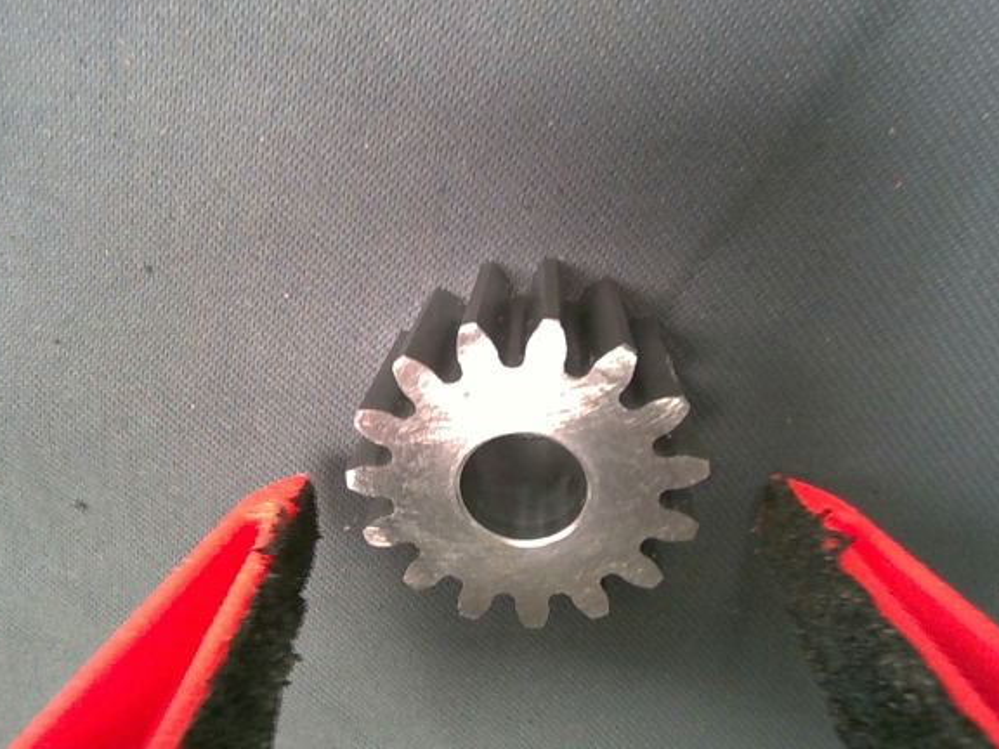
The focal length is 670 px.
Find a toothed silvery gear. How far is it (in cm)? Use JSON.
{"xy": [521, 410], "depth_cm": 7.4}
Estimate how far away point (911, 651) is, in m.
0.065
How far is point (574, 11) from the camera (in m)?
0.079
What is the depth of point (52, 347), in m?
0.103
